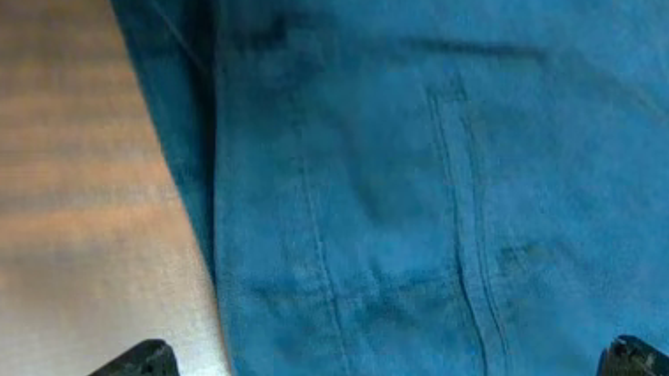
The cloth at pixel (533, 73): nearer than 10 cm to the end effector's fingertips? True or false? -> False.
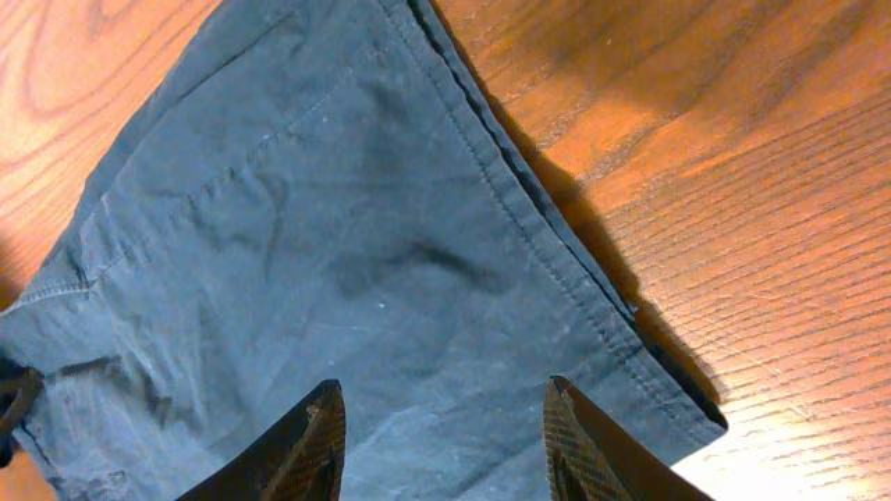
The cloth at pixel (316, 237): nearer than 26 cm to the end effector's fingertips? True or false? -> True.
